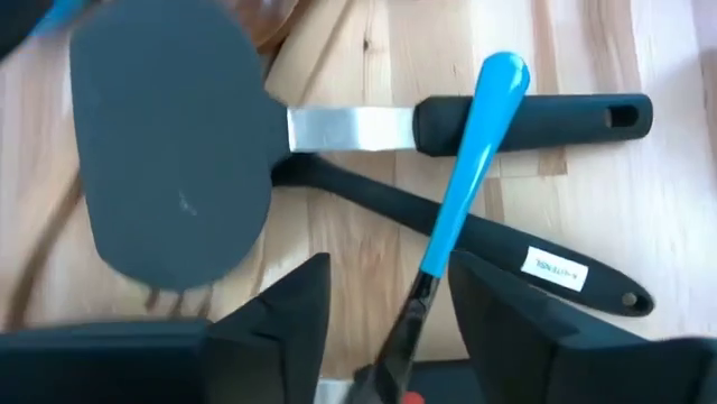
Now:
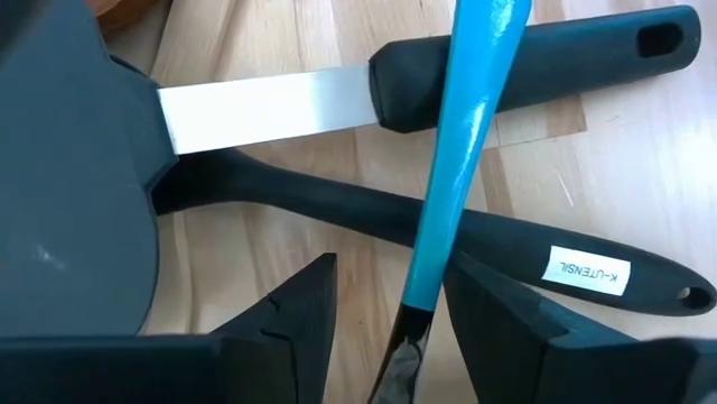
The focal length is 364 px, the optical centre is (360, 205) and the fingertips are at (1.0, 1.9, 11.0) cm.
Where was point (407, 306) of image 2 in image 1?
[422, 268]
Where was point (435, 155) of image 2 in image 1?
[452, 175]
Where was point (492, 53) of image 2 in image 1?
[498, 113]
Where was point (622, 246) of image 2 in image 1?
[583, 255]
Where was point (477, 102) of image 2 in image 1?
[486, 143]
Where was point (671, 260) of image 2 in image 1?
[620, 271]
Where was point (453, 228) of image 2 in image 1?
[459, 225]
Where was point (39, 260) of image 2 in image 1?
[180, 208]
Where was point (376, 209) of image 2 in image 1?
[406, 205]
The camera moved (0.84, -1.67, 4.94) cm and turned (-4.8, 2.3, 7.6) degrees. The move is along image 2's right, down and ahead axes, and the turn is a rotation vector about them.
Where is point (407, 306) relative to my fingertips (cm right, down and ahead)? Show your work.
In image 1: (422, 268)
Lens distortion: small
Without the rotation = (422, 268) rotated by (4.8, -2.3, -7.6) degrees = (412, 229)
Disparity in y = 229 − 306 = -77 px
Pixels from centre = 229 − 205 = 24 px
Depth = (focal length × move down − pixels from centre × move ahead) / disparity = (364 × (-1.67) − 24 × 4.94) / (-77) = (-607.88 − 118.56) / (-77) = -726.44 / (-77) = 9.4 cm
Right of the camera = (x − centre x) × depth / focal length = (407 − 360) × 9.4 / 364 = 1.2 cm
Down from the camera = (y − centre y) × depth / focal length = (306 − 205) × 9.4 / 364 = 2.6 cm
From the fingertips = (right, down, depth) − fingertips = (1.2, 2.6, 9.4) − (1.0, 1.9, 11.0) = (0.2, 0.7, -1.6) cm
Would the fingertips close on that exact spot? yes
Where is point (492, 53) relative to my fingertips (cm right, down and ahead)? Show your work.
In image 1: (498, 113)
Lens distortion: small
Without the rotation = (498, 113) rotated by (4.8, -2.3, -7.6) degrees = (470, 64)
Disparity in x = 470 − 492 = -22 px
Pixels from centre = 470 − 360 = 110 px
Depth = (focal length × move right − pixels from centre × move ahead) / disparity = (364 × 0.84 − 110 × 4.94) / (-22) = (305.76 − 543.4) / (-22) = -237.64 / (-22) = 10.8 cm
Right of the camera = (x − centre x) × depth / focal length = (492 − 360) × 10.8 / 364 = 3.9 cm
Down from the camera = (y − centre y) × depth / focal length = (53 − 205) × 10.8 / 364 = -4.5 cm
From the fingertips = (right, down, depth) − fingertips = (3.9, -4.5, 10.8) − (1.0, 1.9, 11.0) = (2.9, -6.4, -0.2) cm
Would the fingertips close on that exact spot? no
